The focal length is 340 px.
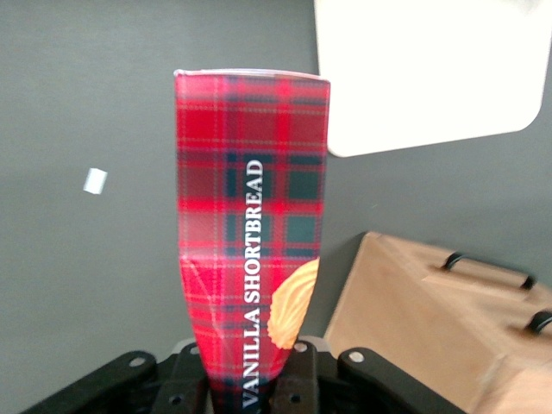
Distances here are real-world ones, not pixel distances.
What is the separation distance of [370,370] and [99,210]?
0.51 metres

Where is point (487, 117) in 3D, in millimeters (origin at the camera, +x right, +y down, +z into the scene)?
(356, -160, 566)

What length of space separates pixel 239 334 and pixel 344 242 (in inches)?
20.42

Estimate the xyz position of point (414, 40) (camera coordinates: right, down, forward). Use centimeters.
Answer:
(20.6, -25.9, 50.4)

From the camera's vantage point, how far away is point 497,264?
676 mm

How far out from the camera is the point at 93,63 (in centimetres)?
44.5

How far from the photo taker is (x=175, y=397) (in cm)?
8.6

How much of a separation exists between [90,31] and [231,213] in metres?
0.47

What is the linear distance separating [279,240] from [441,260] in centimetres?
54.2

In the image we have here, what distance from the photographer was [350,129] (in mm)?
531

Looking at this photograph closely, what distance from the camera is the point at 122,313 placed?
22.41 inches

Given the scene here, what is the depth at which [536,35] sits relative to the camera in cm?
53.2

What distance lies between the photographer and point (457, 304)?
0.39 m

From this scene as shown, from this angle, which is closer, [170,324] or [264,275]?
[264,275]

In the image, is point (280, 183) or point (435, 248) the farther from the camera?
point (435, 248)

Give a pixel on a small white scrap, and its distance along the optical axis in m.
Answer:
(95, 180), 0.493 m

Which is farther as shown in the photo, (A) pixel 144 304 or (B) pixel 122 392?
(A) pixel 144 304

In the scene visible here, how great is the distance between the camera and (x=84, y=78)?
449 millimetres
